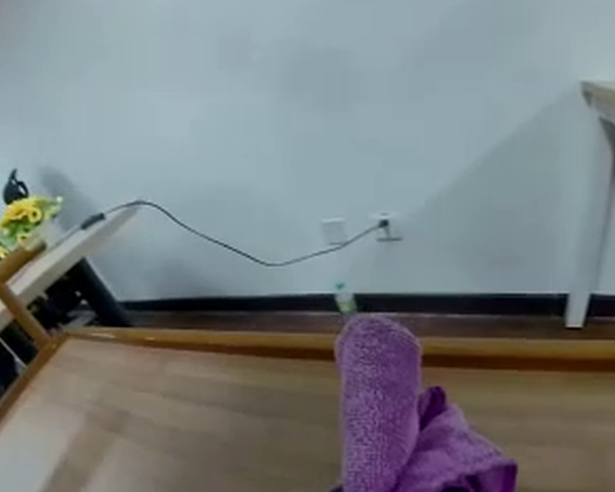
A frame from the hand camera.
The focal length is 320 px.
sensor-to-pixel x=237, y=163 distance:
1113 mm
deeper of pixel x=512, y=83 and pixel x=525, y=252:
Pixel x=525, y=252
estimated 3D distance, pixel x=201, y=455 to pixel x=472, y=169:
828 mm
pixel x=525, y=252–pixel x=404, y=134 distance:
463 mm
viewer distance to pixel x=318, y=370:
177 mm
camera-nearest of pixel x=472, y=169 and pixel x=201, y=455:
Pixel x=201, y=455
